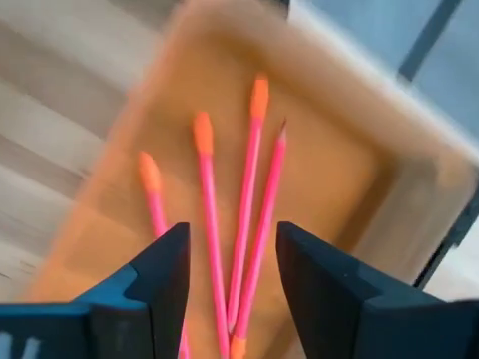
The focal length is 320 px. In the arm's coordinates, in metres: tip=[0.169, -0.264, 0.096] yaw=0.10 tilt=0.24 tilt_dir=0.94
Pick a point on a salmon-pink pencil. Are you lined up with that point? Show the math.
Salmon-pink pencil: at (204, 140)
Spot straight below the gripper: (195, 178)
Error right in the image ≈ 0.006 m
Error up in the image ≈ 0.026 m
Image right, in the arm's axes = (cos(yaw), sin(yaw)) = (cos(0.10), sin(0.10)) = (0.995, 0.100)
Image up, in the arm's axes = (-sin(yaw), cos(yaw)) = (-0.100, 0.995)
Move = error right × image right + error up × image up = 0.006 × (0.995, 0.100) + 0.026 × (-0.100, 0.995) = (0.003, 0.026) m
Target = tip + move = (0.169, -0.264) + (0.003, 0.026) = (0.172, -0.238) m
Length of the move = √(0.003² + 0.026²) = 0.026 m
Lined up (within 0.02 m)? 0.026 ≥ 0.02, so no
